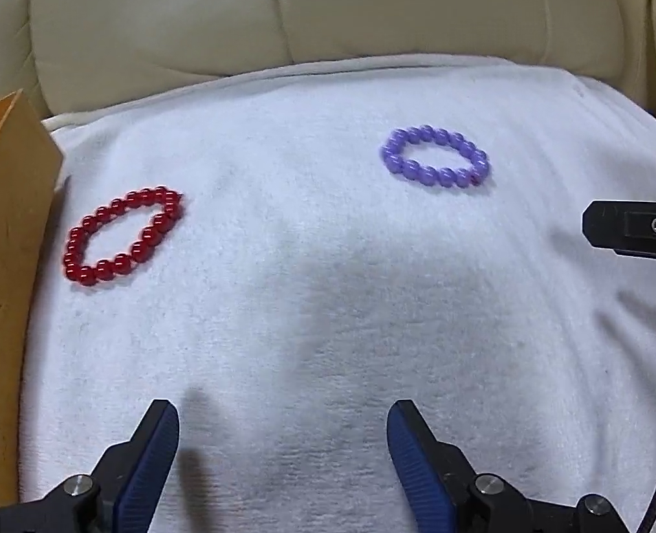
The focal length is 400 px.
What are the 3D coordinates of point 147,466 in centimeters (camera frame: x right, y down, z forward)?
(-4.2, 4.7, 7.8)

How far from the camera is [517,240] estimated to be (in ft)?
0.569

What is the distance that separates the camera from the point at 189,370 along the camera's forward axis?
0.135 metres

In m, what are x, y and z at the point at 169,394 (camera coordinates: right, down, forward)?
(-0.056, 0.046, 0.129)

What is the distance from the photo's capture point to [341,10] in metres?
0.283

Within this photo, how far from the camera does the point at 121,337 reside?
14.4cm

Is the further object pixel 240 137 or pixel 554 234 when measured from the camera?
pixel 240 137

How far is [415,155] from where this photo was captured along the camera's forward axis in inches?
8.43

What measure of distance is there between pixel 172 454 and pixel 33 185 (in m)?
0.174

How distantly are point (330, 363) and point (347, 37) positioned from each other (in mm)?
279

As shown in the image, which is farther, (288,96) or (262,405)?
(288,96)

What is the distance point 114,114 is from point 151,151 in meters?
0.096

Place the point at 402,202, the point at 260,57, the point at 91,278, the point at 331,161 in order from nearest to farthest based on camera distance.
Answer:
1. the point at 91,278
2. the point at 402,202
3. the point at 331,161
4. the point at 260,57

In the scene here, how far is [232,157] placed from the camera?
0.219 metres

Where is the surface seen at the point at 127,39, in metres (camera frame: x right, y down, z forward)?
(-0.164, -0.203, 0.273)

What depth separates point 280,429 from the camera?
4.78 inches

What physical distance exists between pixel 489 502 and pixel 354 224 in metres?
0.131

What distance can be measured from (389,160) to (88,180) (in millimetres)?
184

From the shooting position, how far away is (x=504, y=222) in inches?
7.12

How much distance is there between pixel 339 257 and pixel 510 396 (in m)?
0.088

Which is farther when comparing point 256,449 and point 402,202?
point 402,202

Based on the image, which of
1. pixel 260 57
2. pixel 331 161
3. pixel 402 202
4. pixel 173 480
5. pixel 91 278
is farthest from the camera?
pixel 260 57

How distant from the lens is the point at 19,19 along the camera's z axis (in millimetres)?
266
